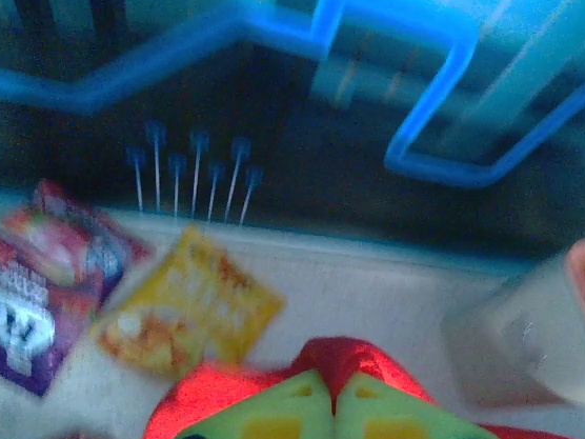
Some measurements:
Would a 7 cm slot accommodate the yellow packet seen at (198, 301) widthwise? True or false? false
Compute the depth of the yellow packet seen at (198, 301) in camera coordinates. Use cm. The depth is 39.1 cm.
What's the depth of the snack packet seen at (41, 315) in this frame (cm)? Roughly 34.9 cm from the viewpoint.
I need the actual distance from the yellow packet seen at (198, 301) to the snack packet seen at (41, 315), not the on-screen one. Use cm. roughly 13.0 cm
